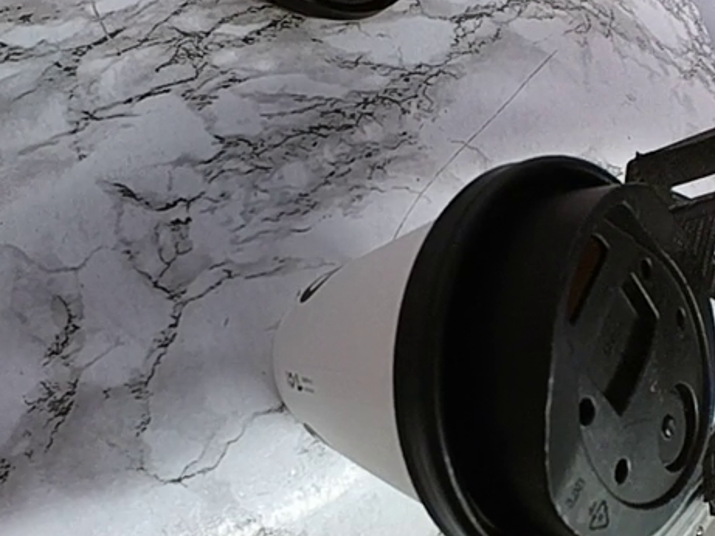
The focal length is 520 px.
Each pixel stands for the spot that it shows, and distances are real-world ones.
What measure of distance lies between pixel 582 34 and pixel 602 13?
0.048 m

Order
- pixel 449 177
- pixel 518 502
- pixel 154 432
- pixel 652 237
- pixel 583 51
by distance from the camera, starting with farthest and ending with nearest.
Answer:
pixel 583 51 > pixel 449 177 > pixel 154 432 > pixel 652 237 > pixel 518 502

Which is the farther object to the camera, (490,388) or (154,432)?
(154,432)

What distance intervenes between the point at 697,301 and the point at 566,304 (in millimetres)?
53

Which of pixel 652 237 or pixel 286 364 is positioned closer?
pixel 652 237

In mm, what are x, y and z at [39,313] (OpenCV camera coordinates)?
(-100, 12, 143)

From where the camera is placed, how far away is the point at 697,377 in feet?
0.322

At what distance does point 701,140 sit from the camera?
0.124 meters

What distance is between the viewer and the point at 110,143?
0.526 feet

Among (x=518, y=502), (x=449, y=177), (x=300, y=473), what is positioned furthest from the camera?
(x=449, y=177)

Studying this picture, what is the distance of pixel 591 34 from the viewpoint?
310 mm

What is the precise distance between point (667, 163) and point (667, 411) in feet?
0.255

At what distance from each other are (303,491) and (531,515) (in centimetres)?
12.2

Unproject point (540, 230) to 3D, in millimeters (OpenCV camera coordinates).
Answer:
(30, -7, 83)

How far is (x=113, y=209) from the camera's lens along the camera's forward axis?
15.9 centimetres

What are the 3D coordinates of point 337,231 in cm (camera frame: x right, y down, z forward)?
(-0.8, -1.4, 19.8)

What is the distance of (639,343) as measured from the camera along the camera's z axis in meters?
0.086

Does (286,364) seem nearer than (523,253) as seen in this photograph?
No

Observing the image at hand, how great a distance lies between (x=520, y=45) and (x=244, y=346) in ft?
0.722

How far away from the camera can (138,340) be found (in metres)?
0.158

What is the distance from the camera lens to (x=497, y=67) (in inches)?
10.03

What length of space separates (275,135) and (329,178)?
0.027 meters

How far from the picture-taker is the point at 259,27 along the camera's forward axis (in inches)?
7.56
